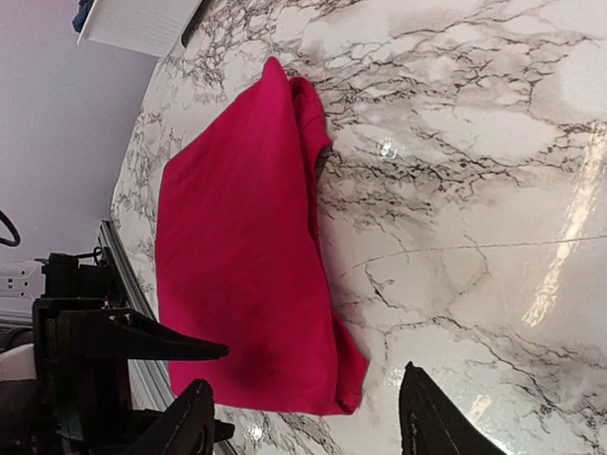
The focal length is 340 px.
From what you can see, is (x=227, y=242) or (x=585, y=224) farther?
(x=227, y=242)

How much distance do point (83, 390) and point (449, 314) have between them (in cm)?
19.4

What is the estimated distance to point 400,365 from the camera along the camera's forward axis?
0.164m

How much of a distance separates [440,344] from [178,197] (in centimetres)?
28.1

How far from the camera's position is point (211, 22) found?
0.421m

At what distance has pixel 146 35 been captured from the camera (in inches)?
16.44

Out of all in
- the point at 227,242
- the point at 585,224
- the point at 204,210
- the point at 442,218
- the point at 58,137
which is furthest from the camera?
the point at 58,137

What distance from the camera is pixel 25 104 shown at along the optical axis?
0.498 meters

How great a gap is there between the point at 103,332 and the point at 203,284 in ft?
0.451

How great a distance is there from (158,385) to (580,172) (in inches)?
17.97

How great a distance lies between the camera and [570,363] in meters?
0.105

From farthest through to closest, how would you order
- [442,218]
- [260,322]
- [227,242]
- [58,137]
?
[58,137] → [227,242] → [260,322] → [442,218]

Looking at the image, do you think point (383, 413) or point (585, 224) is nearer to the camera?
point (585, 224)

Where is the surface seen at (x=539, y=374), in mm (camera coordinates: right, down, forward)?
(102, 64, 114)

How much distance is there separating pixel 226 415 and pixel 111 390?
126mm

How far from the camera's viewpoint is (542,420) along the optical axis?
10.7 cm

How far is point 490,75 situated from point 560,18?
0.176ft

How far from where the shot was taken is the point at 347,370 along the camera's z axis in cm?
18.0

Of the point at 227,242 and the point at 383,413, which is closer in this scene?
the point at 383,413

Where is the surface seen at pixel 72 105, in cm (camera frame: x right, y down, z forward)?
(-47.7, -25.3, 56.3)

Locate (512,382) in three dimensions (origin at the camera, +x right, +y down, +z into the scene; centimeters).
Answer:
(9.3, 6.9, 12.2)

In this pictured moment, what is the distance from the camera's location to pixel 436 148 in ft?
0.547

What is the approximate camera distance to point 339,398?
6.99 inches
